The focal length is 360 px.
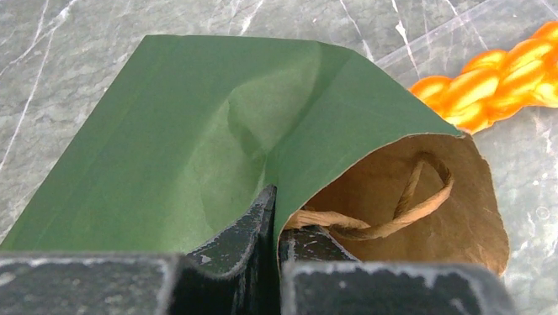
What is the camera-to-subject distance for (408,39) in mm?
358

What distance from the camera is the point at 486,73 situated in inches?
11.80

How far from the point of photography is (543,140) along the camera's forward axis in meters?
0.312

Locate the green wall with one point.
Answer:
(209, 123)

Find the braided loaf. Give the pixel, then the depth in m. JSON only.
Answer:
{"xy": [521, 74], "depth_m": 0.295}

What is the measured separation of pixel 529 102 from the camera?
0.300 m

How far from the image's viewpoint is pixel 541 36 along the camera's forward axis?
305 mm

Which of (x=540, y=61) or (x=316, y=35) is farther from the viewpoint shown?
(x=316, y=35)

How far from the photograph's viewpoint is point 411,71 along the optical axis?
349mm

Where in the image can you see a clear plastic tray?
[521, 14]

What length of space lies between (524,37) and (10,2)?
1.919 ft

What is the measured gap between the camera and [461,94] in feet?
0.986

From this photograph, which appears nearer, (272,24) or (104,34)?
(272,24)

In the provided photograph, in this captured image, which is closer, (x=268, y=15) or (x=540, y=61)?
(x=540, y=61)

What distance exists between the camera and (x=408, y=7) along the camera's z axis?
0.367 metres

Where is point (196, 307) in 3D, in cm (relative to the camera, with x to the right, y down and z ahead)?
(-0.9, 1.7, 4.2)

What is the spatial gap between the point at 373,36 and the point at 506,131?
0.513ft

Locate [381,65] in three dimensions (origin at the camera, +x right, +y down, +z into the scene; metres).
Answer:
(0.102, -0.091, 0.354)

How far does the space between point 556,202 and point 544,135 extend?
6.0 centimetres

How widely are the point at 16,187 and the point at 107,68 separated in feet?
0.506
